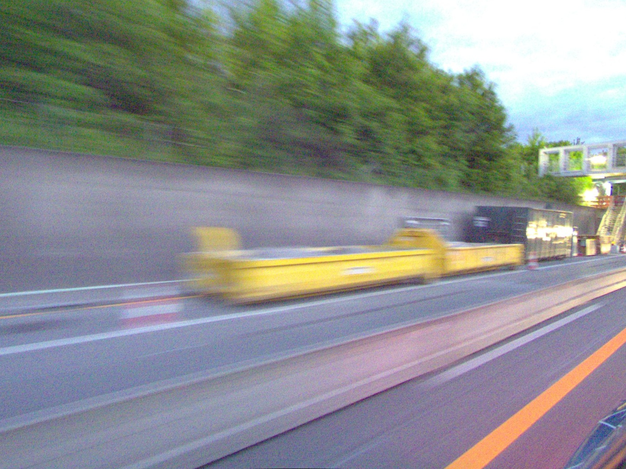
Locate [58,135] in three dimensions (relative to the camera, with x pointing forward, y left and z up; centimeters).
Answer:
(972, 653, 245)

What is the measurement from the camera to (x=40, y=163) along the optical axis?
7.89 m

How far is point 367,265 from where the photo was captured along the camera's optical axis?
8878 millimetres

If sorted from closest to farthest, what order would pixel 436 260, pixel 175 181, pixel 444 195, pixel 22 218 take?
1. pixel 22 218
2. pixel 175 181
3. pixel 436 260
4. pixel 444 195

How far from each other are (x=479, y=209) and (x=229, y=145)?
14738 mm

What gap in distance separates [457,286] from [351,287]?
9.95 ft

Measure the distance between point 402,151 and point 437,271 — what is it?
11.9 meters

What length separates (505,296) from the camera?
29.3ft

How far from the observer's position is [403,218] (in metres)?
16.8

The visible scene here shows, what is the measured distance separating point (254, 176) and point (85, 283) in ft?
17.2

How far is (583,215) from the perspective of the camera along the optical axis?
115 ft

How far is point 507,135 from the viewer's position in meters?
26.5

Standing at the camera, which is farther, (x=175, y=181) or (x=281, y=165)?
(x=281, y=165)

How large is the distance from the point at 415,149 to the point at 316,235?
33.4 ft

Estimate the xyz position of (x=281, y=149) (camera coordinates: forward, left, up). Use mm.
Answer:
(14189, 1154, 3008)

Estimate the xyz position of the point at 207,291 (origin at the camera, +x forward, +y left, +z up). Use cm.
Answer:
(808, 220, -115)

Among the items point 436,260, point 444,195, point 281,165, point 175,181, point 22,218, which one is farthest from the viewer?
point 444,195

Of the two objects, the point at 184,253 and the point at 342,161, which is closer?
the point at 184,253

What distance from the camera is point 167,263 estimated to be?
31.5 feet

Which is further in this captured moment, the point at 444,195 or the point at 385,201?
the point at 444,195

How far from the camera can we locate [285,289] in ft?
24.2

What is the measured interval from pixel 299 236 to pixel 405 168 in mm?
10287

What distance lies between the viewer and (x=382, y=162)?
62.6 ft
